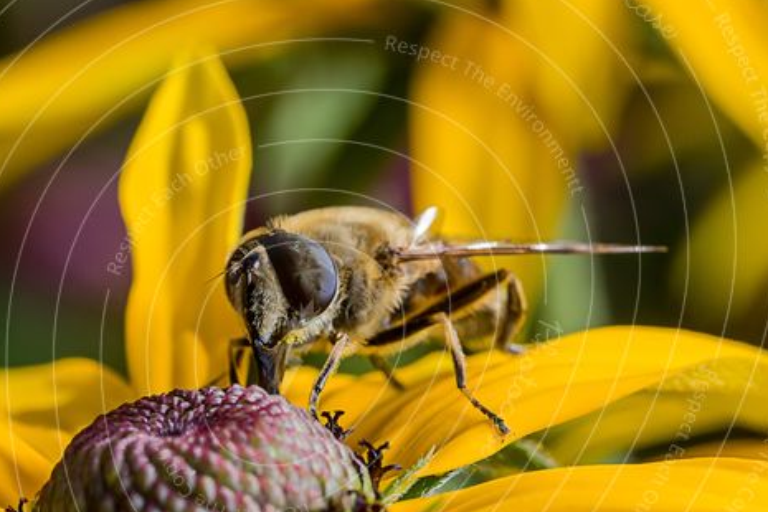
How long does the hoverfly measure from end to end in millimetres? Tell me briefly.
21 millimetres, roughly.
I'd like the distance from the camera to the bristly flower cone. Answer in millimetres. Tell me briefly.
About 96 millimetres.
